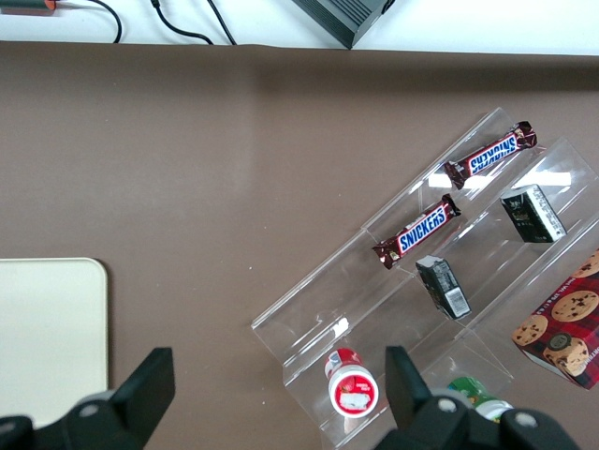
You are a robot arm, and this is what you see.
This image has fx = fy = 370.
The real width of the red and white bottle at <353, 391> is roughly 0.047 metres.
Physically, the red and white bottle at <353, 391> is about 0.079 metres in length.
